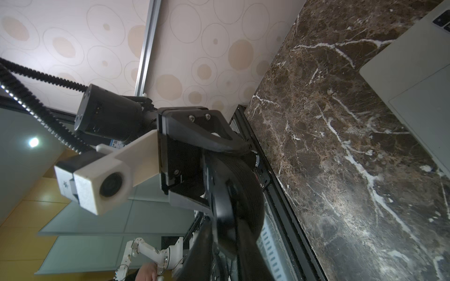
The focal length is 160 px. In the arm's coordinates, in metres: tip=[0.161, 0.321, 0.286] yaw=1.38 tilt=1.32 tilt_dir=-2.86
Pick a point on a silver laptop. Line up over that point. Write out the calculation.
Silver laptop: at (406, 73)
Where the gripper would land: (252, 231)
Gap right in the picture ≈ 0.101 m
Gap up in the picture ≈ 0.203 m
Picture right, in the arm's axes = (cos(yaw), sin(yaw)) = (cos(1.38), sin(1.38)) = (0.190, 0.982)
Picture up, in the arm's axes = (-sin(yaw), cos(yaw)) = (-0.982, 0.190)
Move = gap right × picture right + gap up × picture up = 0.101 × (0.190, 0.982) + 0.203 × (-0.982, 0.190) = (-0.180, 0.138) m
Target = tip + move = (0.161, 0.321) + (-0.180, 0.138) = (-0.019, 0.459) m
Distance to move = √((-0.180)² + 0.138²) = 0.227 m
Lined up before the move (within 0.02 m)? 0.227 ≥ 0.02, so no
